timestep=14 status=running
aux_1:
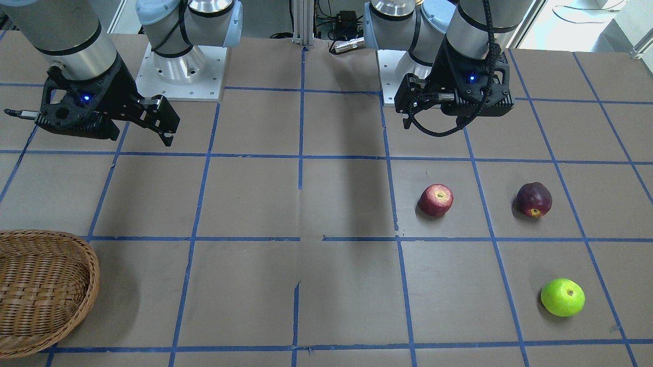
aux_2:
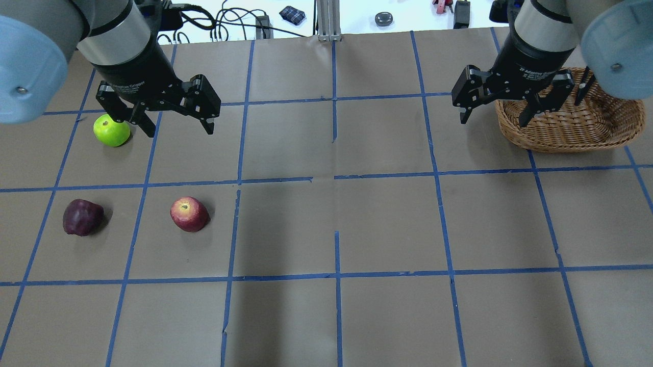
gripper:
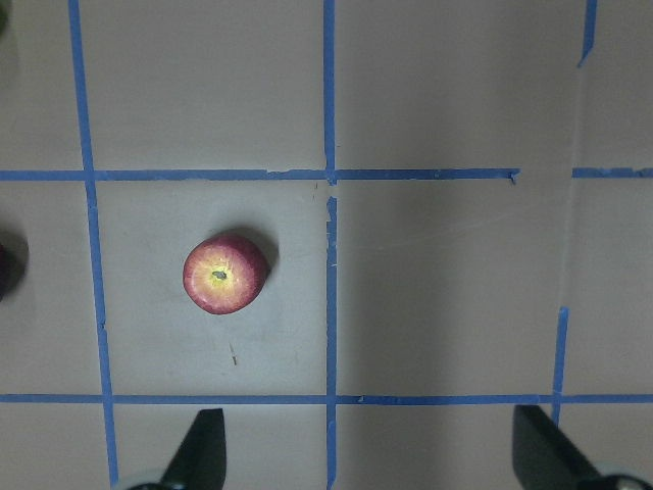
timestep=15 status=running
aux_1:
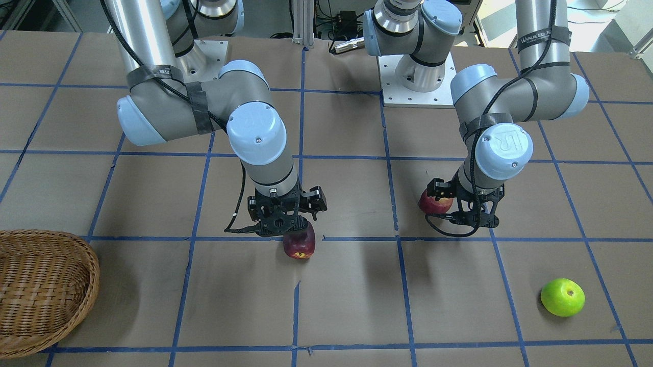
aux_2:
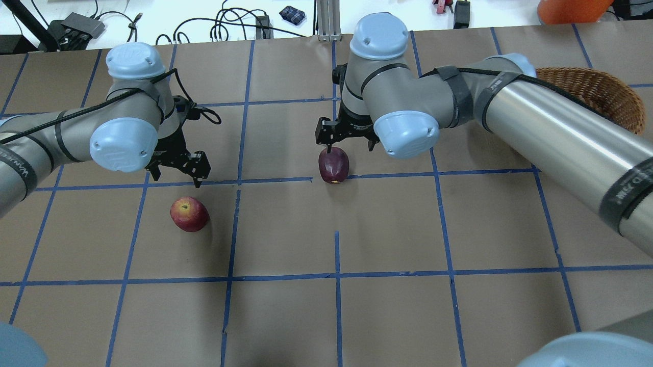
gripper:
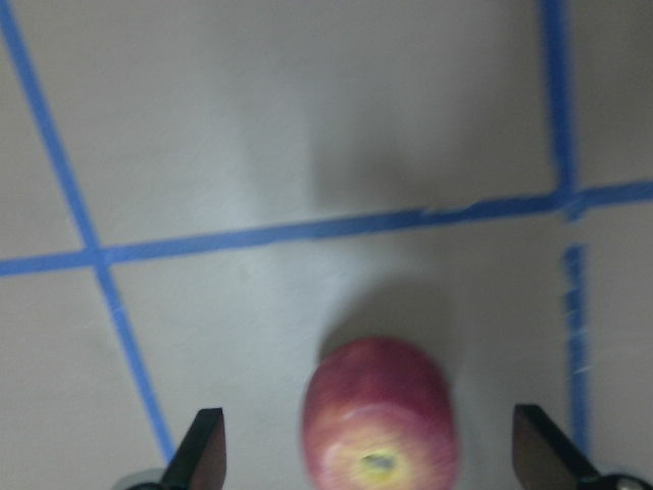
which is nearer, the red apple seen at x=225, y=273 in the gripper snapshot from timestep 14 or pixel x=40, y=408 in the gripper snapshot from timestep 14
The red apple seen at x=225, y=273 in the gripper snapshot from timestep 14 is nearer the lens.
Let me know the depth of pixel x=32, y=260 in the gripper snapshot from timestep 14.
I'd say 48.3 cm.
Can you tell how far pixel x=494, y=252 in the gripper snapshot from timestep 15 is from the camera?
22.6 cm or so.
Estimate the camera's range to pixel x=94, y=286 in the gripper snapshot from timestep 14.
It's 48.8 cm away.
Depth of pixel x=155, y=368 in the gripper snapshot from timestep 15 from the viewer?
Its depth is about 27.6 cm.
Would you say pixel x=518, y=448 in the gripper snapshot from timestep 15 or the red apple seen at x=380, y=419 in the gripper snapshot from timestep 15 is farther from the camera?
I'd go with the red apple seen at x=380, y=419 in the gripper snapshot from timestep 15.
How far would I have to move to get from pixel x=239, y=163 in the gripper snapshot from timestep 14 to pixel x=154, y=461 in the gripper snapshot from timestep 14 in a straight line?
approx 34.0 cm
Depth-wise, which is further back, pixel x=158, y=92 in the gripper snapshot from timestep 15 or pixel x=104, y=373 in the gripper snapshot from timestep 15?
Probably pixel x=104, y=373 in the gripper snapshot from timestep 15.
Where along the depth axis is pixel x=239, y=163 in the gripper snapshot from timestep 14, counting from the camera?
Roughly 46.5 cm.
